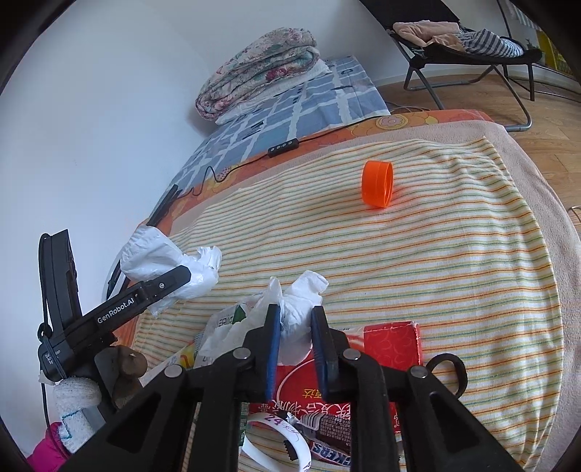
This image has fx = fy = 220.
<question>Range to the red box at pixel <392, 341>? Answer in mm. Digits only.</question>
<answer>130</answer>
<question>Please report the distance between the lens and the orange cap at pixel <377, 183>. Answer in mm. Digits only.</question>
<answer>185</answer>
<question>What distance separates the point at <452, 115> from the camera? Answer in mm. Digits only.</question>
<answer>270</answer>
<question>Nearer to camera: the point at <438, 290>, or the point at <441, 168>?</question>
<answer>point at <438, 290></answer>
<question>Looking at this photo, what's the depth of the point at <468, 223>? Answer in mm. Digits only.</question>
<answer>156</answer>
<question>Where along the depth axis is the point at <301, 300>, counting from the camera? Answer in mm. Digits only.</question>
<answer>125</answer>
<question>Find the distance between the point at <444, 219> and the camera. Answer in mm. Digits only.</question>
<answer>170</answer>
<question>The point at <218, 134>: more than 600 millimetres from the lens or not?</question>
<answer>Yep.</answer>
